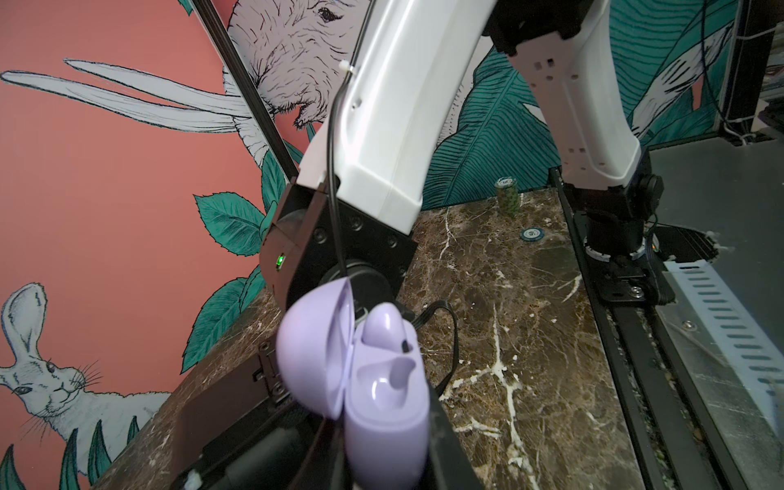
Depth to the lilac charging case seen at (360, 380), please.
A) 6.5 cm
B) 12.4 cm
A
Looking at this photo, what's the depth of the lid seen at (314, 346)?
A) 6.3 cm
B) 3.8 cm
A
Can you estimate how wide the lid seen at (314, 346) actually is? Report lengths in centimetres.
2.0 cm.
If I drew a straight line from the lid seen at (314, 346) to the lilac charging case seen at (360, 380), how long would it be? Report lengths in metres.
0.014 m.
